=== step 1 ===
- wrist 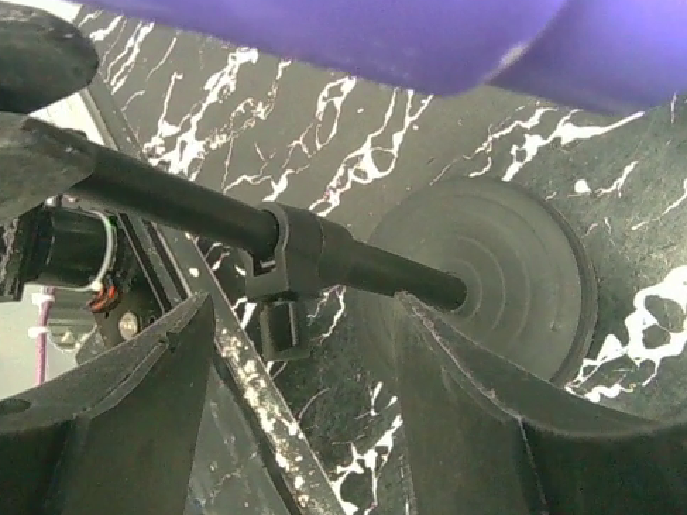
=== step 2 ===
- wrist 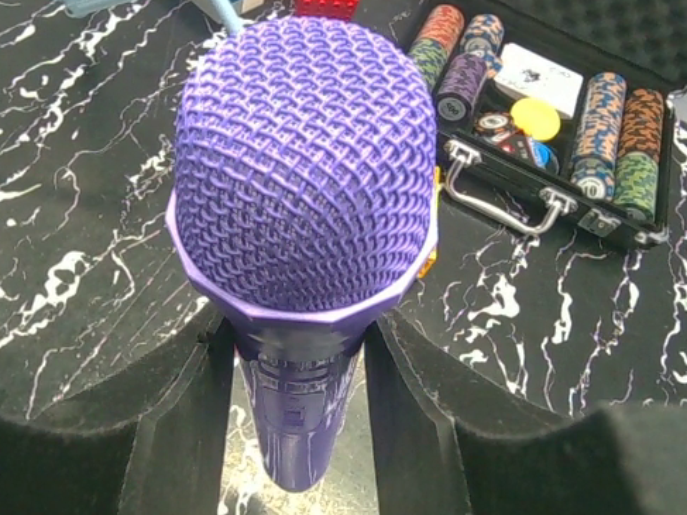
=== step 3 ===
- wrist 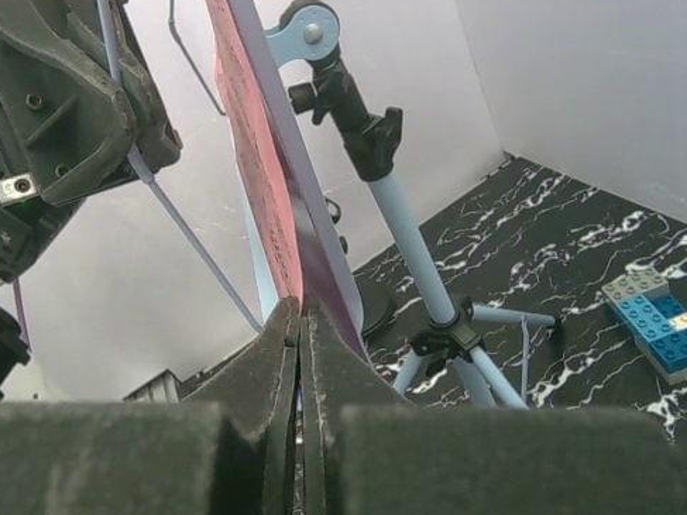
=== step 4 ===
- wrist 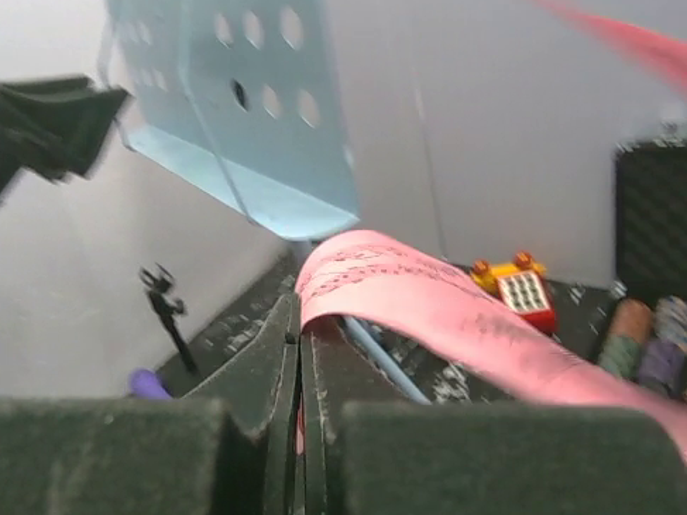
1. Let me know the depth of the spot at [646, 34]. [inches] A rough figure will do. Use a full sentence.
From the viewpoint of this photo, the spot at [646, 34] is 25 inches away.
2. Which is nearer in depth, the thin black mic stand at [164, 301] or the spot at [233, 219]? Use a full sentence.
In this photo, of the thin black mic stand at [164, 301] and the spot at [233, 219], the one closer to the camera is the thin black mic stand at [164, 301].
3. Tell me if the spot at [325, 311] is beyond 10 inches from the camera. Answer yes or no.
no
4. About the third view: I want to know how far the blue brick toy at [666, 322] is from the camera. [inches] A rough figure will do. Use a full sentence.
The blue brick toy at [666, 322] is at a depth of 25 inches.
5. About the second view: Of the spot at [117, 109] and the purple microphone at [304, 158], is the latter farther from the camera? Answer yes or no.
no
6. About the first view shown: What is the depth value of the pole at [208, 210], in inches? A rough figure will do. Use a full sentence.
The pole at [208, 210] lies at roughly 5 inches from the camera.
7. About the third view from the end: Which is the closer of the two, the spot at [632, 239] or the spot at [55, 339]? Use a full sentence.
Of the spot at [632, 239] and the spot at [55, 339], nearest the camera position is the spot at [55, 339].
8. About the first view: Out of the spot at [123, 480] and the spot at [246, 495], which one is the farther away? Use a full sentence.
Between the spot at [123, 480] and the spot at [246, 495], the more distant from the lens is the spot at [246, 495].
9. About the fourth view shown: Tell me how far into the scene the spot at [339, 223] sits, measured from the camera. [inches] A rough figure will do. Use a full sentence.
The distance from the camera to the spot at [339, 223] is 12 inches.
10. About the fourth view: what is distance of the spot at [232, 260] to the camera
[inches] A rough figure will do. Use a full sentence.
The spot at [232, 260] appears at a camera distance of 46 inches.
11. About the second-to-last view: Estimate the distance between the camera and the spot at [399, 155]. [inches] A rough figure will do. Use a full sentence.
Relative to the camera, the spot at [399, 155] sits at a depth of 39 inches.
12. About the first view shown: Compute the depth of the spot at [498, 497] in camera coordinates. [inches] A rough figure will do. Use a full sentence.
The spot at [498, 497] appears at a camera distance of 3 inches.
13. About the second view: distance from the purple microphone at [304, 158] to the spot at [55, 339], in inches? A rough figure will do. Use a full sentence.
A straight line from the purple microphone at [304, 158] to the spot at [55, 339] would be 14 inches long.
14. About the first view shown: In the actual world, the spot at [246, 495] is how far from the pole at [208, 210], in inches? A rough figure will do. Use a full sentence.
The real-world distance between the spot at [246, 495] and the pole at [208, 210] is approximately 10 inches.
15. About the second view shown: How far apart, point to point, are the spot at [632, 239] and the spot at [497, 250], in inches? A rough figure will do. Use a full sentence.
Between the spot at [632, 239] and the spot at [497, 250], the distance is 5 inches.
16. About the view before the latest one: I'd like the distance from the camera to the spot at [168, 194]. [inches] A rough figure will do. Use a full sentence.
The z-distance from the camera to the spot at [168, 194] is 33 inches.
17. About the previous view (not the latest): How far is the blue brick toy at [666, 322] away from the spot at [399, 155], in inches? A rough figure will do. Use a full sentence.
The 3D distance between the blue brick toy at [666, 322] and the spot at [399, 155] comes to 20 inches.
